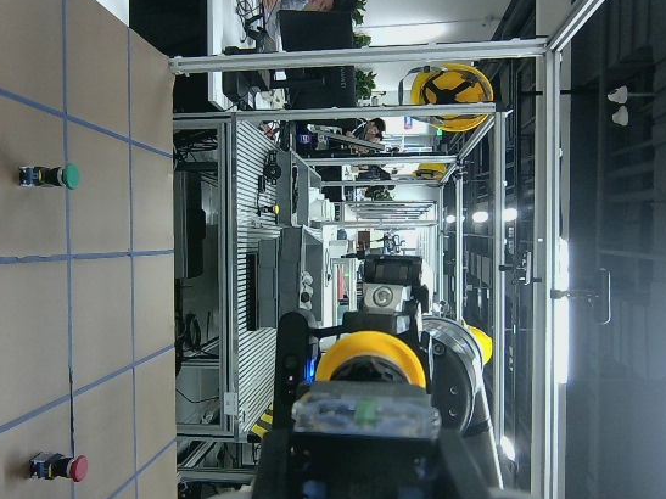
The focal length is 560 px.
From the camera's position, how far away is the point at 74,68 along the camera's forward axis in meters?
0.99

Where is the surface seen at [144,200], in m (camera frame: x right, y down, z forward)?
(-0.428, -0.112, 1.271)

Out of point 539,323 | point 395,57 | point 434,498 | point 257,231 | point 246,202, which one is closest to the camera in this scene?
point 434,498

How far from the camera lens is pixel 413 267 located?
253 millimetres

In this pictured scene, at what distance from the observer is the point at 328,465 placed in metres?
0.13

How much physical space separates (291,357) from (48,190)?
721mm

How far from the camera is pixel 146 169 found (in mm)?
1287

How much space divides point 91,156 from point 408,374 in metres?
1.00

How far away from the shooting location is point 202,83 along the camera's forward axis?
2086 mm

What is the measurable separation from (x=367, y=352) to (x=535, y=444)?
5.281ft

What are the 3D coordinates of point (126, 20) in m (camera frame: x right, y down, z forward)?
(-0.488, -0.541, 1.325)

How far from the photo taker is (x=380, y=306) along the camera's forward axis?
25.4 centimetres

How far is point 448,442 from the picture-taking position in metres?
0.14

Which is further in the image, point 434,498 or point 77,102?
point 77,102

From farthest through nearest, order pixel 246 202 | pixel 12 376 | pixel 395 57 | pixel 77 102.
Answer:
1. pixel 246 202
2. pixel 395 57
3. pixel 77 102
4. pixel 12 376

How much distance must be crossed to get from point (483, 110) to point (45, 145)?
4.956 feet

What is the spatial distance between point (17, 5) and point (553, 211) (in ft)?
4.07

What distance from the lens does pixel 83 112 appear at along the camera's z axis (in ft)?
3.34

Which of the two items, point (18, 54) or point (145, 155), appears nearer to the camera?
point (18, 54)

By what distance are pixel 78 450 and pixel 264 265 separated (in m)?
1.41

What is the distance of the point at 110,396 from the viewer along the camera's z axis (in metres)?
1.11

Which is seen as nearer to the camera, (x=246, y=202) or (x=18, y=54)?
(x=18, y=54)

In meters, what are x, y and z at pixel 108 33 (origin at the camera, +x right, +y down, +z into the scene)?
(-0.444, -0.429, 1.114)
